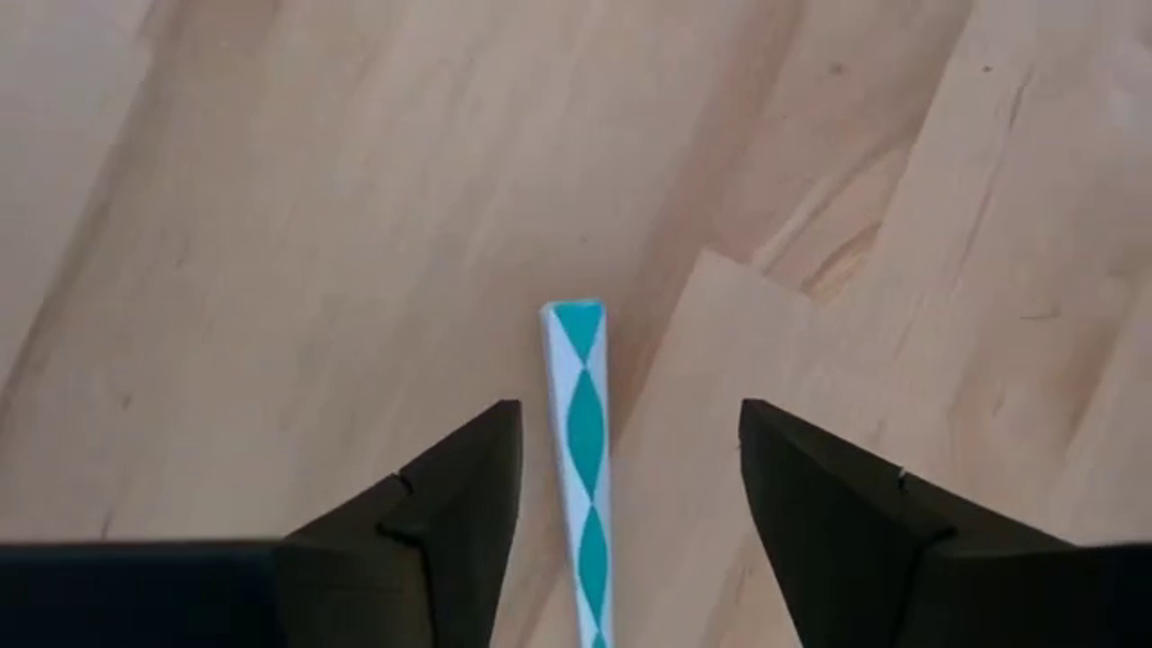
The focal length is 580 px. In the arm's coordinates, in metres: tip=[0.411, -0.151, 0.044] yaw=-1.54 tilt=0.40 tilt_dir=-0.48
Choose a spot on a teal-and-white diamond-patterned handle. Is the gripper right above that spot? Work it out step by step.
Teal-and-white diamond-patterned handle: at (573, 317)
Spot straight below the gripper: (592, 405)
Gap right in the image ≈ -0.004 m
Gap up in the image ≈ 0.022 m
Image right, in the arm's axes = (cos(yaw), sin(yaw)) = (cos(-1.54), sin(-1.54)) = (0.031, -1.000)
Image up, in the arm's axes = (-sin(yaw), cos(yaw)) = (1.000, 0.031)
Move = gap right × image right + gap up × image up = -0.004 × (0.031, -1.000) + 0.022 × (1.000, 0.031) = (0.022, 0.005) m
New position = tip + move = (0.411, -0.151) + (0.022, 0.005) = (0.433, -0.146) m
Length of the move = √(0.022² + 0.005²) = 0.023 m
Lined up (within 0.02 m)? 0.023 ≥ 0.02, so no
